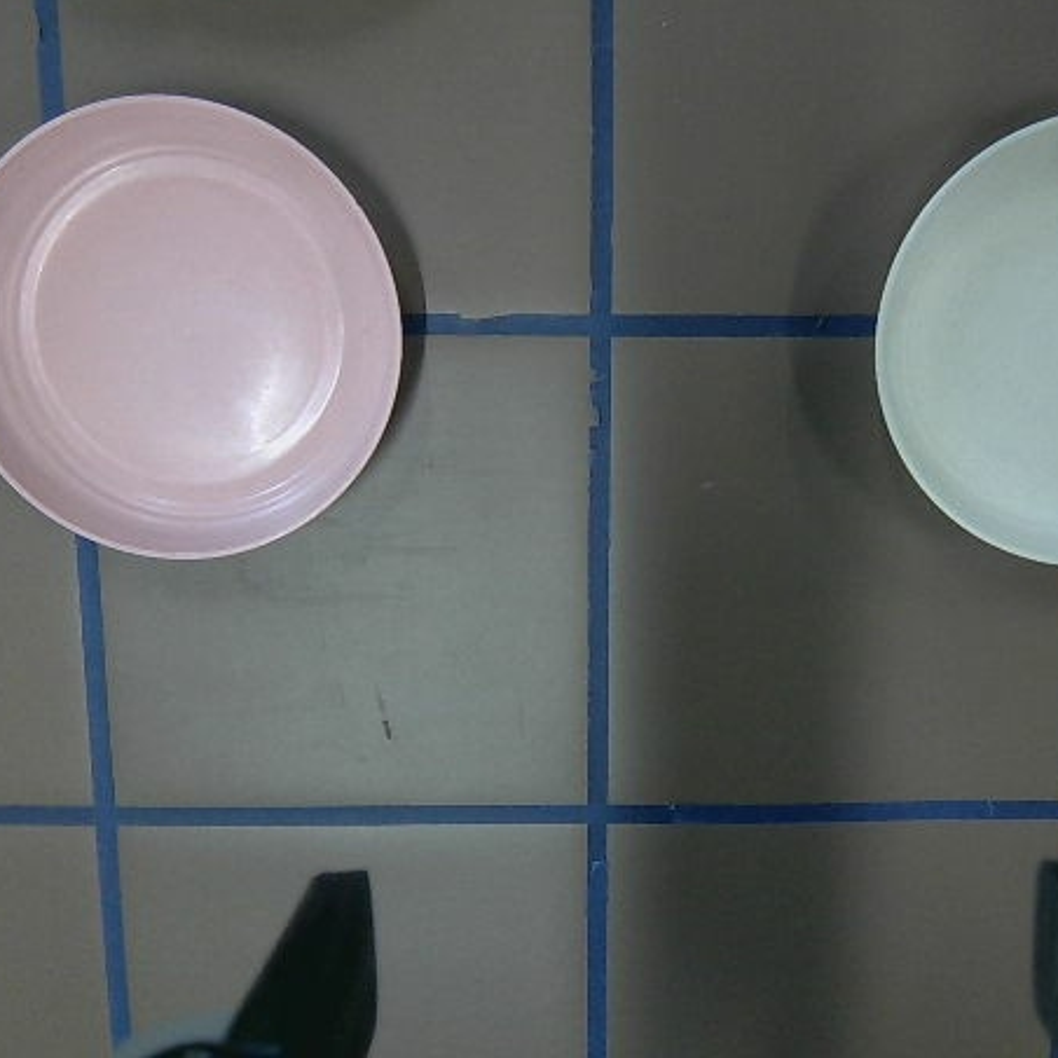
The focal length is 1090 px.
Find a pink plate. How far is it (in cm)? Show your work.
Location: (172, 338)
Edge pixels: (170, 97), (170, 555)
Size in pixels = 555 - 97 = 458 px
Real size ≈ 20.1 cm
Distance from the camera = focal length * real size / size in pixels = 1090 * 20.1 / 458 = 47.8 cm
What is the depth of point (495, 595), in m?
0.521
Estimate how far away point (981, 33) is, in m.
0.483
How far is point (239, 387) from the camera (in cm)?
50.0
